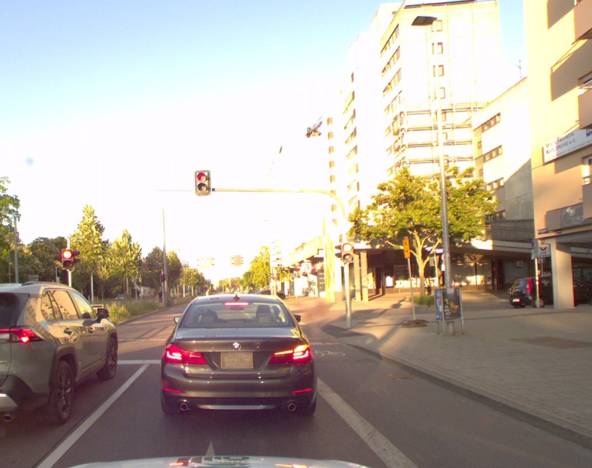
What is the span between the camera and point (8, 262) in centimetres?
6726

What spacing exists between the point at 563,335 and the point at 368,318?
10081 mm

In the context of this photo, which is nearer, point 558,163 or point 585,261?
point 558,163

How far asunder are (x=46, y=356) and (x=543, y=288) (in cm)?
2382

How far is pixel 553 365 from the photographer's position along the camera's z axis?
7.89 meters

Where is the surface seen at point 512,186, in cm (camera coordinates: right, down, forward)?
(2176, -445, 5355)

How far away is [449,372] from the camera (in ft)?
25.1

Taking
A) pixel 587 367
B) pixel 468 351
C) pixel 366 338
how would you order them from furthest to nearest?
pixel 366 338, pixel 468 351, pixel 587 367

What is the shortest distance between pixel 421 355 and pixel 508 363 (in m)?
1.63

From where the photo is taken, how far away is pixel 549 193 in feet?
66.0

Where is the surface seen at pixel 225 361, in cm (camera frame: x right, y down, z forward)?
(-76, 131, 447)

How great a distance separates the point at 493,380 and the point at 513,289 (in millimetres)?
19374

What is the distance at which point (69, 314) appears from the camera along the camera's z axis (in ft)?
17.5

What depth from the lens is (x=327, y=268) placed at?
45898 mm

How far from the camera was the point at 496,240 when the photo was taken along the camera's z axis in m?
40.1

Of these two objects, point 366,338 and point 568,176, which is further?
point 568,176

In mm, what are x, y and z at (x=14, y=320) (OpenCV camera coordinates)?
(-2809, 831, 3925)

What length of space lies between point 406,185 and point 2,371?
31865 millimetres

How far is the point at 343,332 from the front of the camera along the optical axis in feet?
49.3

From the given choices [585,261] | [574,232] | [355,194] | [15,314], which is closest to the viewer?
[15,314]

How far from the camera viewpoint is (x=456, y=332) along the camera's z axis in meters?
13.1

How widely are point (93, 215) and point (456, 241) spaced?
2704cm

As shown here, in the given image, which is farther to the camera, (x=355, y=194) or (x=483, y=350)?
(x=355, y=194)
